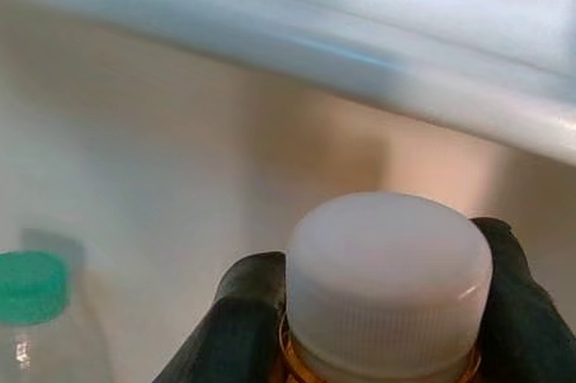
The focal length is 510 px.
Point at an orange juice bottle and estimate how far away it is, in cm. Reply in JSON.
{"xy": [390, 270], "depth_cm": 6.6}
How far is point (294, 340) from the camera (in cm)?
7.1
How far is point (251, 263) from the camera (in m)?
0.087
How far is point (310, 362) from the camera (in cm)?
6.9
